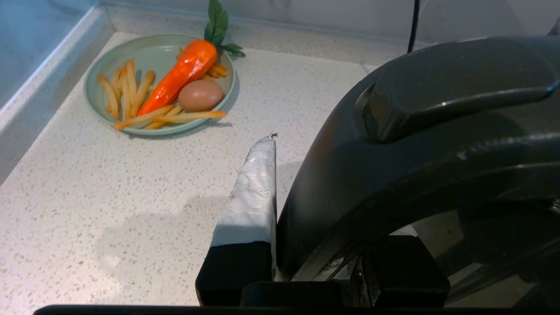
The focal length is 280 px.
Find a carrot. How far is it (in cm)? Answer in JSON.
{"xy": [199, 56], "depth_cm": 39.2}
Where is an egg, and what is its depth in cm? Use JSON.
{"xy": [201, 94], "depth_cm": 36.4}
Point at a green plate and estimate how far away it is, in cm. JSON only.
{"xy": [152, 50], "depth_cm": 44.2}
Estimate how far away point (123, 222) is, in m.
0.303
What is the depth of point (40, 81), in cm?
35.1
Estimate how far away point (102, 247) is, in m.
0.287
